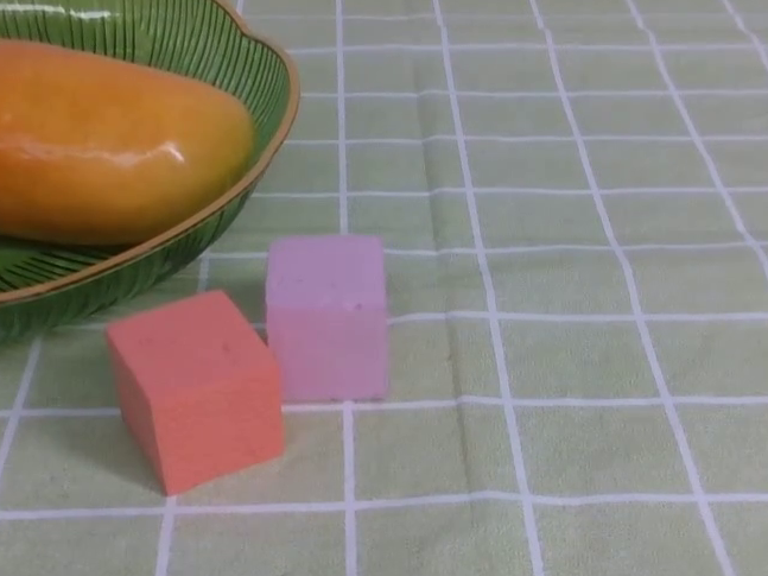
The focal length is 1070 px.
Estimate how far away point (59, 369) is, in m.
0.331
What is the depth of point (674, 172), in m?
0.420
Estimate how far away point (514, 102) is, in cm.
46.0
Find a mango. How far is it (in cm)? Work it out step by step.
Pixel: (61, 145)
Endpoints: (39, 241), (79, 51)
Apparent span = √((79 − 39)² + (241 − 51)²) = 194 px
Actual span ≈ 6.4 cm
Distance = focal length × actual span ÷ apparent span = 1070 × 6.4 ÷ 194 = 35.3 cm
